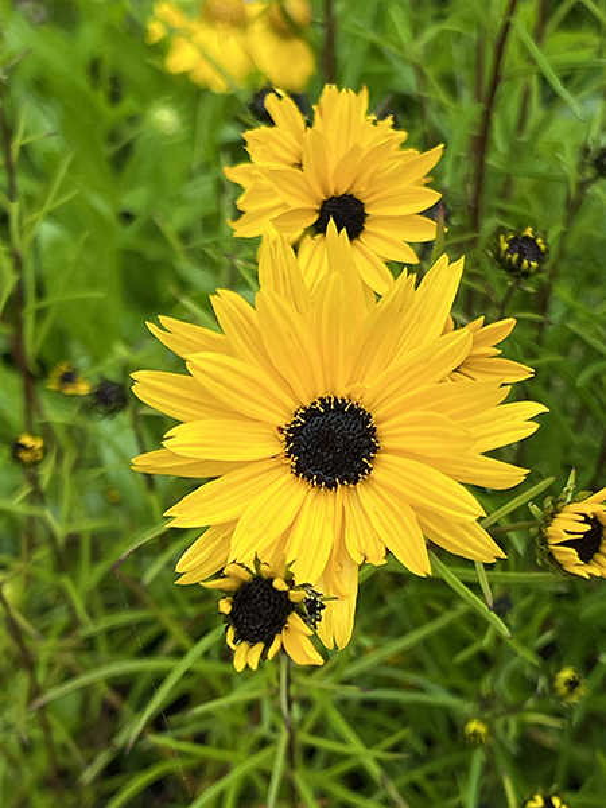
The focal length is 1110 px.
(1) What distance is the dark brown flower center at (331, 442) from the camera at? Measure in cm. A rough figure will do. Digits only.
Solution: 19
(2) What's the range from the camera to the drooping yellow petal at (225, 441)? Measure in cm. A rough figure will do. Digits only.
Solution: 18
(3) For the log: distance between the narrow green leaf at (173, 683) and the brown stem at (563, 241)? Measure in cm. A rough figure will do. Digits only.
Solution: 13
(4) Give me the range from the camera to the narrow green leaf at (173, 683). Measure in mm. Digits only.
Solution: 205
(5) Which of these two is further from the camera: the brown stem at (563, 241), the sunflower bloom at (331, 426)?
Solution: brown stem
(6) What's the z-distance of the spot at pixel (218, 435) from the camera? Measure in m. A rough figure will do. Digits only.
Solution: 0.18
